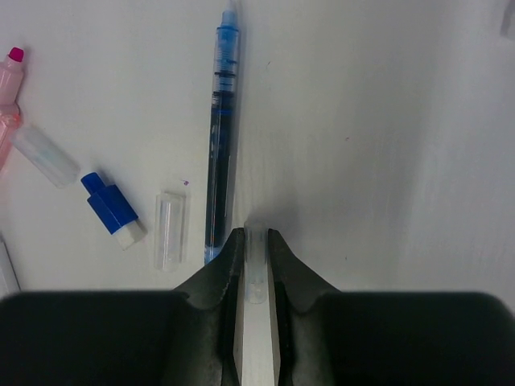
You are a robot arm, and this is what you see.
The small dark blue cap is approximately sixteen millimetres in width.
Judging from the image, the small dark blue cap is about thirty-three millimetres long.
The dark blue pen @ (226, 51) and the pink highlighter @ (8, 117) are one hundred thirty millimetres apart.
